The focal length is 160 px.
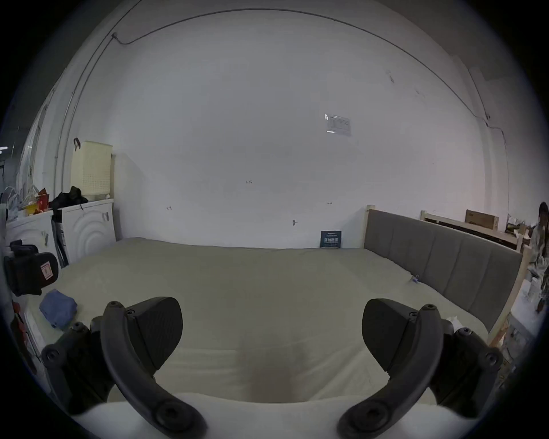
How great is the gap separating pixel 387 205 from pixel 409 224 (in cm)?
63.1

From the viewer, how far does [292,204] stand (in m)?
1.170

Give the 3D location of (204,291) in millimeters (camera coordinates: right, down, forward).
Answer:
(-281, 284, 567)

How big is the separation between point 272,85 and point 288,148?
1.857 feet

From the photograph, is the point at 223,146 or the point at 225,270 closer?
the point at 225,270

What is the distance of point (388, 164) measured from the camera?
3.854 ft

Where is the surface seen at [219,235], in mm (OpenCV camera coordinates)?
(-409, 120, 1160)

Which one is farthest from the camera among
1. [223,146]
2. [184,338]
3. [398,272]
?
[223,146]

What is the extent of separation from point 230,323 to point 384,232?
1.017 meters

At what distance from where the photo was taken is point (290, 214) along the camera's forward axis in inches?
46.46

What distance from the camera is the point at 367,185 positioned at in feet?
3.908

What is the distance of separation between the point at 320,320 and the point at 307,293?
0.160 m

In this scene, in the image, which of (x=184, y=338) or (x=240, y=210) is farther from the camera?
(x=240, y=210)

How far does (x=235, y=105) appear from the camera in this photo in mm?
1009

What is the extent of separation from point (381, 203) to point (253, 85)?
1.452 metres

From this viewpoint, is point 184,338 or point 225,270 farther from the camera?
point 225,270

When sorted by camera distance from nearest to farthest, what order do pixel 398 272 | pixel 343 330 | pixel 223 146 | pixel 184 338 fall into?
1. pixel 184 338
2. pixel 343 330
3. pixel 398 272
4. pixel 223 146

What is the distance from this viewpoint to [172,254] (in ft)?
2.866

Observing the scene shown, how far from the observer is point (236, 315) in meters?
0.460

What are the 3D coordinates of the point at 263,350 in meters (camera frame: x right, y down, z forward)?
(-0.030, 0.340, 0.334)

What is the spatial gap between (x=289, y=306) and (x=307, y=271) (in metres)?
0.292

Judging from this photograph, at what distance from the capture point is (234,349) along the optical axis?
1.071 feet

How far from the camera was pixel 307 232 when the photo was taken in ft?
3.977
